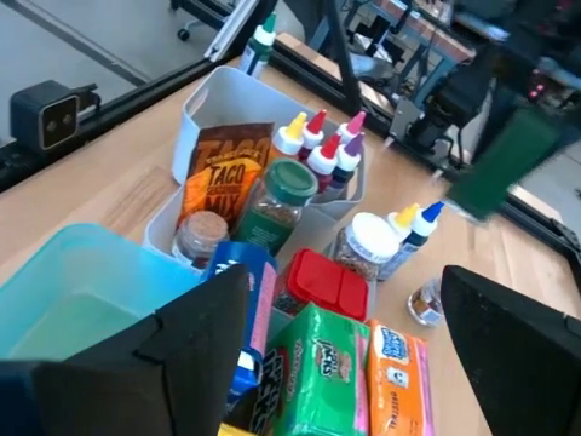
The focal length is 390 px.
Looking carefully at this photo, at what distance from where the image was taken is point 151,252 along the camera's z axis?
26.6 centimetres

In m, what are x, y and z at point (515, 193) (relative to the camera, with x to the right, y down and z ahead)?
(0.465, -0.051, 0.785)

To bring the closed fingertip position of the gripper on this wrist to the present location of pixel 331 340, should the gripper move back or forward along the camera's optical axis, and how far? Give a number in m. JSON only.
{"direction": "forward", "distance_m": 0.100}

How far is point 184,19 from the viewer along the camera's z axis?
2557 mm

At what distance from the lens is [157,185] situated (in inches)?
15.86

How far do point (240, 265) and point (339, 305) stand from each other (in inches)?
7.71

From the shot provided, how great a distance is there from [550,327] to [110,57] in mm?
2220

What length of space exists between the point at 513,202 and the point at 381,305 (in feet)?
1.56

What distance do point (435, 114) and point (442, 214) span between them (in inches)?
6.96

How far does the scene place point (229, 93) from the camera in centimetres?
46.6

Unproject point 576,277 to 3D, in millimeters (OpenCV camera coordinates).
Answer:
(515, 108, 675)

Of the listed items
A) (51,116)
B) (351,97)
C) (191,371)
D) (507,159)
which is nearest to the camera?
(191,371)

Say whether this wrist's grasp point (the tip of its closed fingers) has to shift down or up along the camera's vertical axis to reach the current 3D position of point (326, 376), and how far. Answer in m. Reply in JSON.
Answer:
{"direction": "down", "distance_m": 0.060}

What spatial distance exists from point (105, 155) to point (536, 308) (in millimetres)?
407

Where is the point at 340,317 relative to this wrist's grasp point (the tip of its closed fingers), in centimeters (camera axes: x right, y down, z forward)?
(1.2, 3.9, 11.5)

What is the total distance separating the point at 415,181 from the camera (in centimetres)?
65.7

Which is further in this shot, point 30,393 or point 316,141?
point 316,141

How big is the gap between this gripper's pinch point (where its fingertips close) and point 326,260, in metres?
0.20

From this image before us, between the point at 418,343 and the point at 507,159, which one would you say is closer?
the point at 418,343

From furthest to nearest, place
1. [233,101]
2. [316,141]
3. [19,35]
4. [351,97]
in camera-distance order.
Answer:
[19,35]
[351,97]
[233,101]
[316,141]

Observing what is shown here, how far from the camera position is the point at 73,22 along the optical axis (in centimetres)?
199.6

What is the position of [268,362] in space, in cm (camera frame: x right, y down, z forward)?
(-1.3, 8.9, 24.5)

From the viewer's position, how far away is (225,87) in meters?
0.46

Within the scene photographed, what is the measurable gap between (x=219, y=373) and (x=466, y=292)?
58mm

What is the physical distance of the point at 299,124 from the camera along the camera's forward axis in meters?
0.37

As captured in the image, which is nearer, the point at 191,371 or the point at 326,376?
the point at 191,371

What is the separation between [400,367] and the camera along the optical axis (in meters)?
0.21
